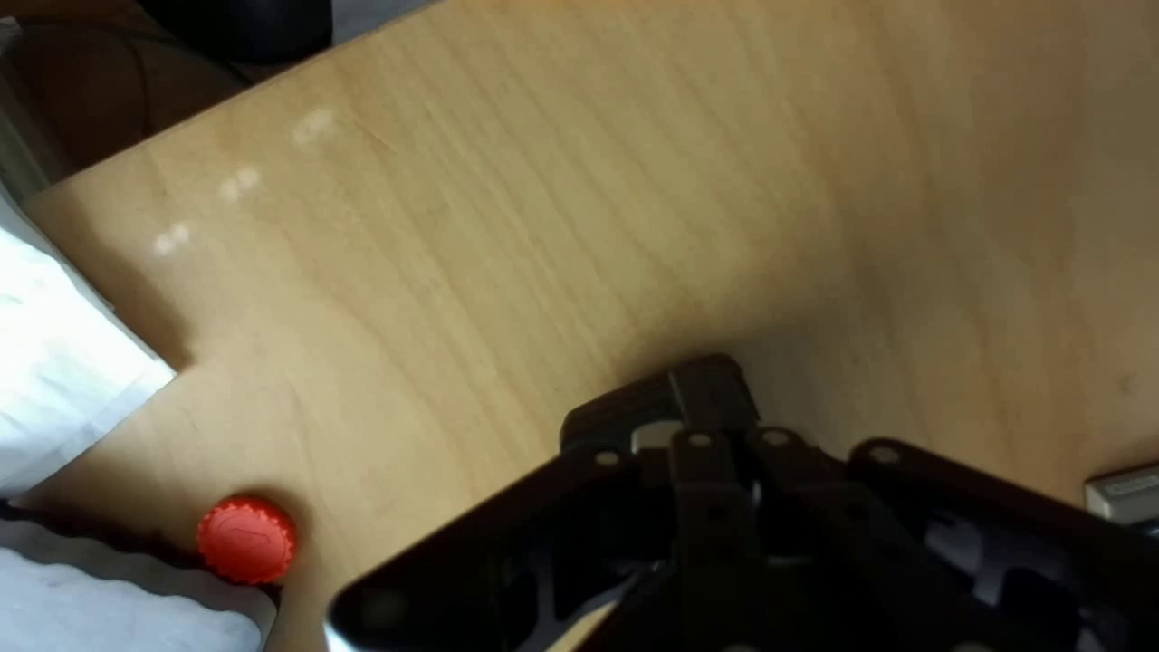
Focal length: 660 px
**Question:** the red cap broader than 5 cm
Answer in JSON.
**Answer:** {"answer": false}

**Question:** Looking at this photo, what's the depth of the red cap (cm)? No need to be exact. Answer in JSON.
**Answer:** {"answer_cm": 22}

